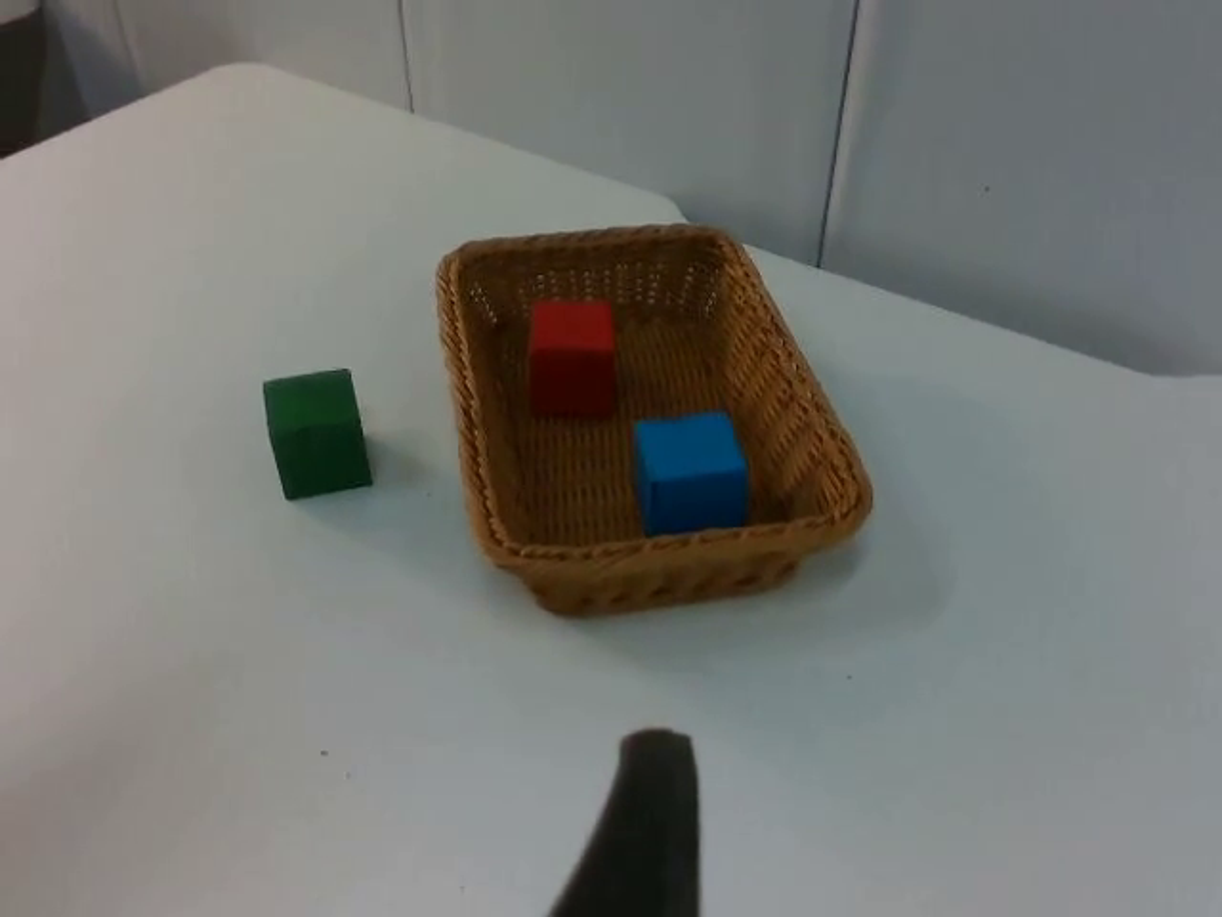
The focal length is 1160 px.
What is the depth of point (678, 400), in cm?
70.7
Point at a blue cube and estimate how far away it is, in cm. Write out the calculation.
Location: (690, 457)
Endpoints: (637, 479), (745, 467)
Size in the image = √((745 − 637)² + (479 − 467)²) = 109 px
Actual size ≈ 5.5 cm
Distance from the camera = focal length × actual size / size in the image = 1160 × 5.5 / 109 = 58.5 cm
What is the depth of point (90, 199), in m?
0.91
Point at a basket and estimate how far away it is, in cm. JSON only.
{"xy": [701, 335], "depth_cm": 75.0}
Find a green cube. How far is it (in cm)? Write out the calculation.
Location: (316, 430)
Endpoints: (305, 375), (327, 492)
Size in the image = √((327 − 305)² + (492 − 375)²) = 119 px
Actual size ≈ 6.6 cm
Distance from the camera = focal length × actual size / size in the image = 1160 × 6.6 / 119 = 64.3 cm
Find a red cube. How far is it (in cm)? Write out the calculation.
Location: (569, 333)
Endpoints: (572, 302), (572, 415)
Size in the image = 415 − 302 = 113 px
Actual size ≈ 6.6 cm
Distance from the camera = focal length × actual size / size in the image = 1160 × 6.6 / 113 = 67.8 cm
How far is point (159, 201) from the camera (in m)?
0.91
